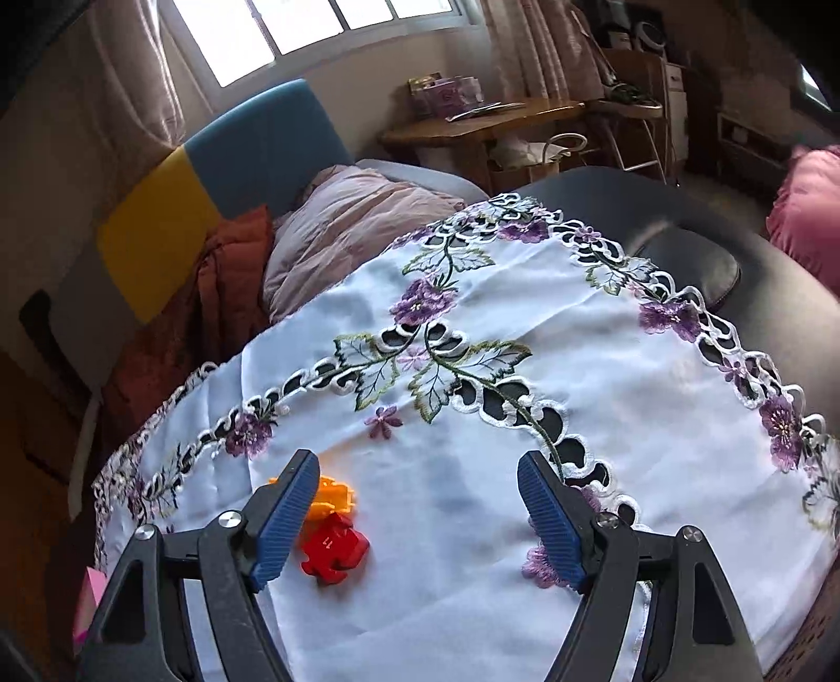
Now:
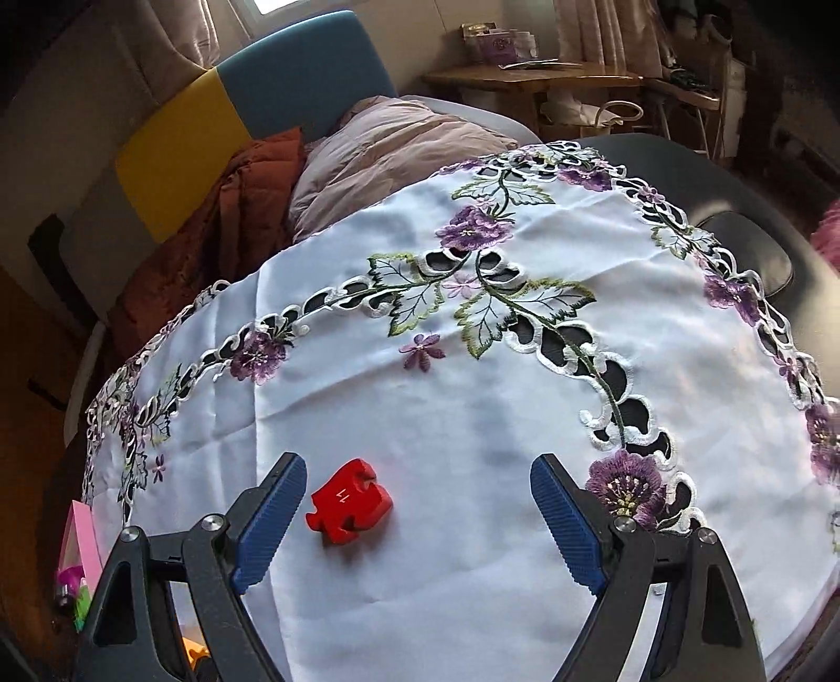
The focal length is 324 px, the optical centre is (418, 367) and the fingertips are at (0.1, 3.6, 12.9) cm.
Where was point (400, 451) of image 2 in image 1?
[372, 508]
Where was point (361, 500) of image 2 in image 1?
[343, 544]
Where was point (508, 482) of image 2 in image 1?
[463, 525]
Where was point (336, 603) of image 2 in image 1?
[332, 636]
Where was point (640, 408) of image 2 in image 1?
[576, 446]
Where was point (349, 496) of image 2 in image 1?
[333, 542]
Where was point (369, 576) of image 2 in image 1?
[357, 611]
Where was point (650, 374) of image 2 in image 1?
[585, 413]
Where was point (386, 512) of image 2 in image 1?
[365, 552]
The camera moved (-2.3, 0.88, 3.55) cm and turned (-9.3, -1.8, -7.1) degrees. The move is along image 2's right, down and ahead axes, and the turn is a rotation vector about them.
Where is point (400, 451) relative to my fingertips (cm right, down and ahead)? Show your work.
Same point in image 1: (372, 508)
Lens distortion: too large to triangulate
Depth by eye: about 17.5 cm
Right of the camera: about -1.0 cm
Down from the camera: about 4.7 cm
Offset = (right, down, depth) - fingertips = (-1.0, 4.7, 17.5) - (0.1, 3.6, 12.9) = (-1.1, 1.1, 4.6) cm
Between the fingers? no
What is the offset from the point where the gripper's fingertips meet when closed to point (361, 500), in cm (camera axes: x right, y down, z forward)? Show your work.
Same point in image 1: (343, 544)
Lens distortion: too large to triangulate
Depth by eye: about 15.2 cm
Right of the camera: about -2.8 cm
Down from the camera: about 6.7 cm
Offset = (right, down, depth) - fingertips = (-2.8, 6.7, 15.2) - (0.1, 3.6, 12.9) = (-2.9, 3.1, 2.3) cm
Between the fingers? no
